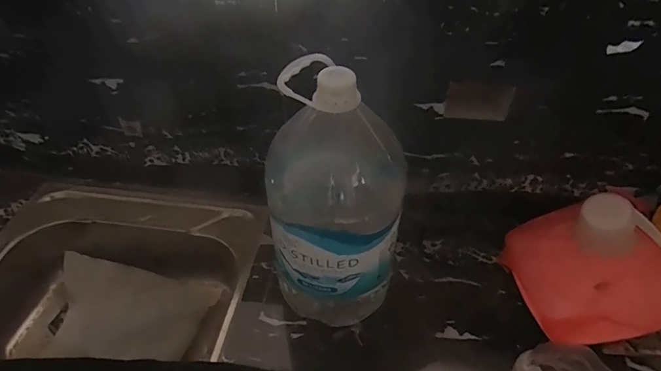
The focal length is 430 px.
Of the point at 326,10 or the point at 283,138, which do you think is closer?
the point at 283,138

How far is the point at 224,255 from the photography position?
0.976 metres

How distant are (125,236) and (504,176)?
0.829 metres

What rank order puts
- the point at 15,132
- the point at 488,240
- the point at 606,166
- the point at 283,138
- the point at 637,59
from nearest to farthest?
1. the point at 283,138
2. the point at 637,59
3. the point at 606,166
4. the point at 488,240
5. the point at 15,132

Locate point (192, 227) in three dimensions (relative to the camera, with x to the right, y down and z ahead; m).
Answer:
(-0.300, 0.092, 0.938)

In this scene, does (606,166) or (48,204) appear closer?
(606,166)

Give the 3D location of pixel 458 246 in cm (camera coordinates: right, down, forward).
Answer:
(25.5, 12.2, 86.0)

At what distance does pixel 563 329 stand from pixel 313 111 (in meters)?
0.557

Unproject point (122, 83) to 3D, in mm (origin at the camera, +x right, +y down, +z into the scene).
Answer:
(-413, -202, 855)

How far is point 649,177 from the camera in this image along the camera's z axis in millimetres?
762

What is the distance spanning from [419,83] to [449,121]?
0.093 m

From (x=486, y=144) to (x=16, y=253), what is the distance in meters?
1.020

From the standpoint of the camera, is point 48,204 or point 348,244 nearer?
point 348,244

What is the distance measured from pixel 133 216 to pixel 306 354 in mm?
503

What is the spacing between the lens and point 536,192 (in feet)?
2.734

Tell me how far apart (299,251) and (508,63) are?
16.89 inches

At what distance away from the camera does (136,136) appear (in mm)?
898

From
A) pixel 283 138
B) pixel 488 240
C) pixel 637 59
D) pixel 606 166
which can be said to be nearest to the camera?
pixel 283 138

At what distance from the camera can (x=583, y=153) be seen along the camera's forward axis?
760 millimetres

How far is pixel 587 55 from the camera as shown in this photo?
638mm

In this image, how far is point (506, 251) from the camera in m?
0.822

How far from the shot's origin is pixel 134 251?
3.324 ft

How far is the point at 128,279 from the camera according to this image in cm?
98.7
